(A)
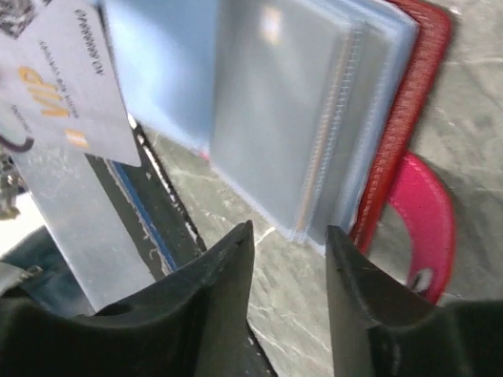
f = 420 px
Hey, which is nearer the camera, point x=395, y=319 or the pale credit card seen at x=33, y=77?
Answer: Point x=395, y=319
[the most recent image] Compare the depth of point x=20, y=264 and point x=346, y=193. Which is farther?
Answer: Point x=20, y=264
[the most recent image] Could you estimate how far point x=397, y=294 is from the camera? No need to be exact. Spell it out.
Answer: Three inches
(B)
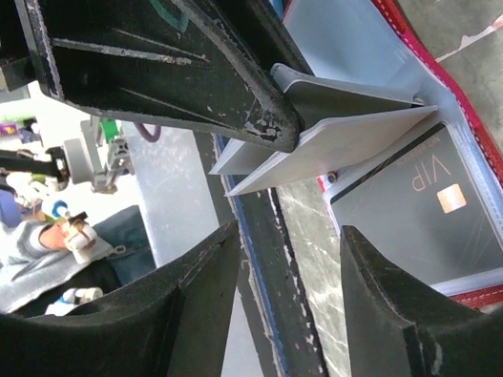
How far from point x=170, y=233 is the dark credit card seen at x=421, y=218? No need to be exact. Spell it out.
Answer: Nineteen inches
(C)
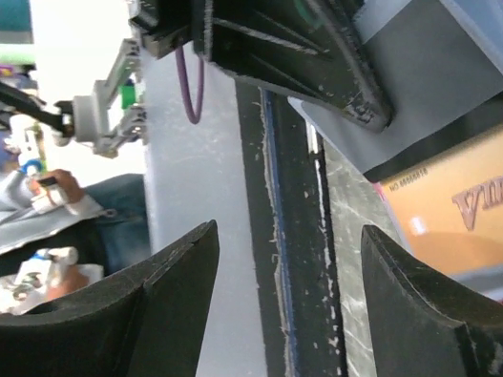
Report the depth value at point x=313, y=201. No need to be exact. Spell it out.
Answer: Twelve inches
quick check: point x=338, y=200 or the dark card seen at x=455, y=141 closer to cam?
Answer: The dark card seen at x=455, y=141
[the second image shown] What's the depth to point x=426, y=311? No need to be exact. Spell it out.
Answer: Three inches
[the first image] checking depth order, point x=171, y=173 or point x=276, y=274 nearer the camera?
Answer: Point x=276, y=274
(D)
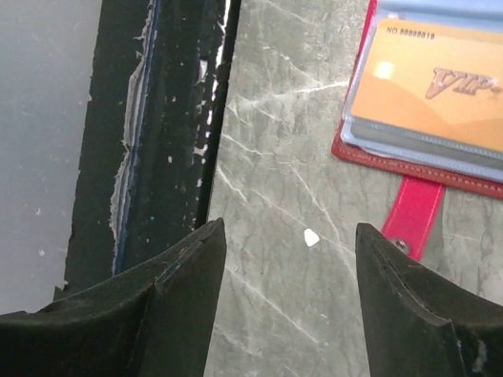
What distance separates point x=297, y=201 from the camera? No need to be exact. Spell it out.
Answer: Nine inches
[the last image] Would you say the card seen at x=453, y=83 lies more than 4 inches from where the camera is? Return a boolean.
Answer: True
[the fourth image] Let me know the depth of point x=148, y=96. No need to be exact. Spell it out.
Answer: Twelve inches
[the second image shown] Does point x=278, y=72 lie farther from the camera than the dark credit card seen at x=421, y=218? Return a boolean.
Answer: False
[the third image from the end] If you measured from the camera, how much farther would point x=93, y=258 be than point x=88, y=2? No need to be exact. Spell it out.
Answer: Thirty-six inches
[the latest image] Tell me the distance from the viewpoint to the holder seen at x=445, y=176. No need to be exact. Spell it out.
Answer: Eight inches
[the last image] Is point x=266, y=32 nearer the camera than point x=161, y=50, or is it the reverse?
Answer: Point x=266, y=32
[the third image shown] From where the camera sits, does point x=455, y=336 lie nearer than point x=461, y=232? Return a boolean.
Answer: True
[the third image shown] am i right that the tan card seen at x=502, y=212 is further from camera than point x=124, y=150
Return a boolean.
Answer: False
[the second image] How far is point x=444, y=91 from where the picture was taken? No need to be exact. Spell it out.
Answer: Five inches
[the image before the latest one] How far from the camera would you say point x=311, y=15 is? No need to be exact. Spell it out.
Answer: Six inches
